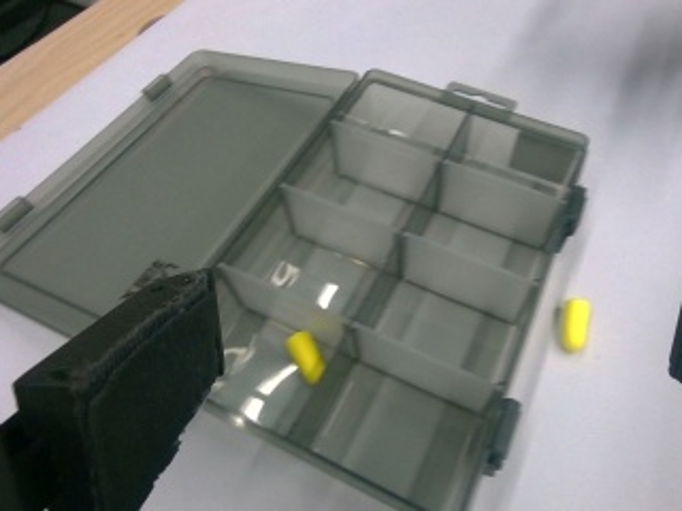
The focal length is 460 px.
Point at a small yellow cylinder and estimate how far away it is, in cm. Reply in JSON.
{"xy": [303, 348], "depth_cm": 20.7}
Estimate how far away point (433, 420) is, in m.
0.204
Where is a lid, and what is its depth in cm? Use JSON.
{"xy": [171, 175], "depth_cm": 27.2}
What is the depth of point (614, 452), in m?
0.201
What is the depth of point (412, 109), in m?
0.273
